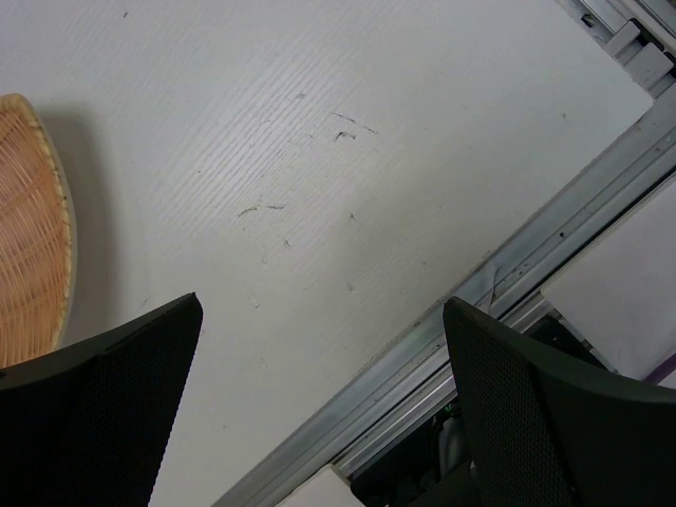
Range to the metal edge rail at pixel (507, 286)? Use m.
0.290 m
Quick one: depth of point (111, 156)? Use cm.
30.1 cm
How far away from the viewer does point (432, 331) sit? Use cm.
29.9 cm
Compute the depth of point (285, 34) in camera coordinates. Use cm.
26.6 cm
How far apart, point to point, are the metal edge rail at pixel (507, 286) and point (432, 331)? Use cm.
6.1 cm
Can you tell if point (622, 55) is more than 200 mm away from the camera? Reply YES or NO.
YES
